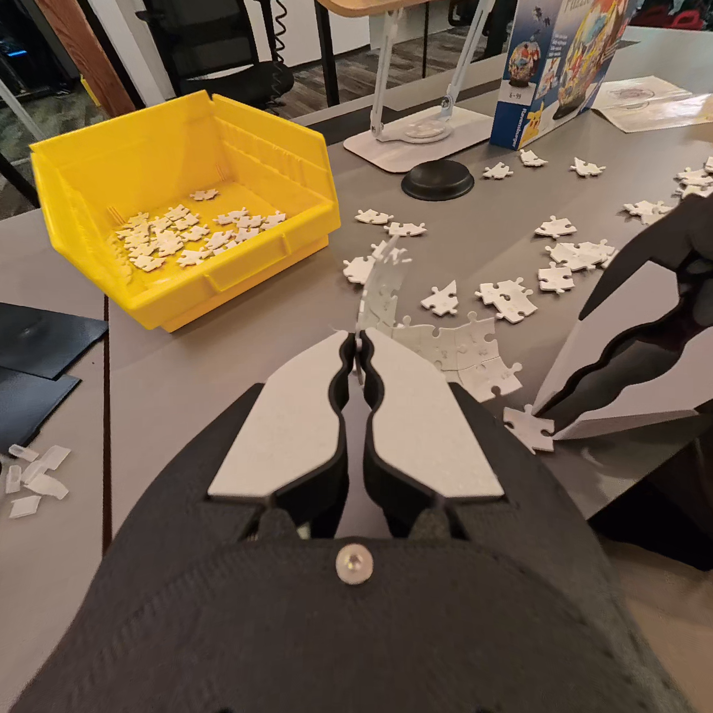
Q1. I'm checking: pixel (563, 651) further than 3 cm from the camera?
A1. Yep.

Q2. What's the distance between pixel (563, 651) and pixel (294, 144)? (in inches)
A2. About 14.1 in.

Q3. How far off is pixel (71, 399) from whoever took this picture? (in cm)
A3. About 26.4 cm.

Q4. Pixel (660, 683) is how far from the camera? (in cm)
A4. About 4.1 cm.

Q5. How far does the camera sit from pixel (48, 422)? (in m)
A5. About 0.253 m.

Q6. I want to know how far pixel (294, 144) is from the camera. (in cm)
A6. About 28.9 cm.

